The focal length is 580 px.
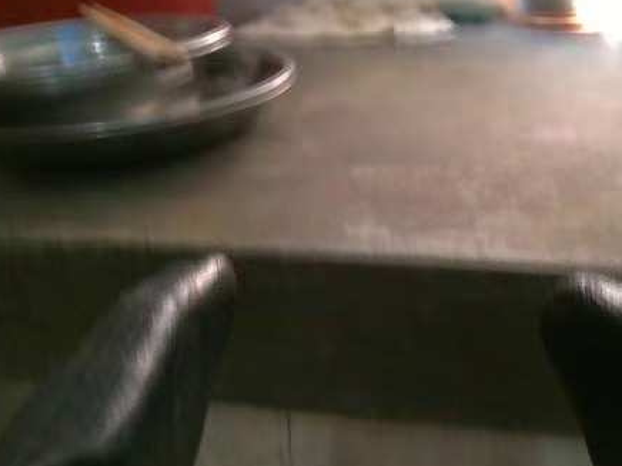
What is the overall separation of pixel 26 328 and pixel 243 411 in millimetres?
92

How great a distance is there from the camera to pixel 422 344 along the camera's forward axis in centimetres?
19.2

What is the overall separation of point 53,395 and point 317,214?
157mm

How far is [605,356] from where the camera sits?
0.260 feet

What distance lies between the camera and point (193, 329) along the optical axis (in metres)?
0.080

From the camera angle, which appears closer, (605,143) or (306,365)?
(306,365)

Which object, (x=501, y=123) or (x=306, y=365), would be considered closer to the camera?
(x=306, y=365)

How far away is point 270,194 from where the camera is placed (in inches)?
9.26

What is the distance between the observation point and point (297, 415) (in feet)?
0.742

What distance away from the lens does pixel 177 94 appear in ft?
0.947

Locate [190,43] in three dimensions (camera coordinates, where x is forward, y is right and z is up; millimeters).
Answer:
(282, -58, 91)

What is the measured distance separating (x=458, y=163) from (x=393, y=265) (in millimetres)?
88

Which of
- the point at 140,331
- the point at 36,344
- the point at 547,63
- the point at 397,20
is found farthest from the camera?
the point at 397,20

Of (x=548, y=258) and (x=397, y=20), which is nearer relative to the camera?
(x=548, y=258)

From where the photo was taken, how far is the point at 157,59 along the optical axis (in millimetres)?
265

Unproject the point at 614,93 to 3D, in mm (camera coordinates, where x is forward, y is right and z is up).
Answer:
(334, 182, 84)

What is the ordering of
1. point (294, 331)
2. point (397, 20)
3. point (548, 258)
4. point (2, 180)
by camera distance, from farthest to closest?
1. point (397, 20)
2. point (2, 180)
3. point (294, 331)
4. point (548, 258)

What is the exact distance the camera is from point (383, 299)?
18.8cm

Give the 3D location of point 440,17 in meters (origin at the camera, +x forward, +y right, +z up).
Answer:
(0.611, 0.138, 0.230)

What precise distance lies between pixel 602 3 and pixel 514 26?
88 millimetres

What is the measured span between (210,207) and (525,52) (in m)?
0.343

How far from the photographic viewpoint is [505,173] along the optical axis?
23.5 centimetres

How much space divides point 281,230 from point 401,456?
0.122 metres
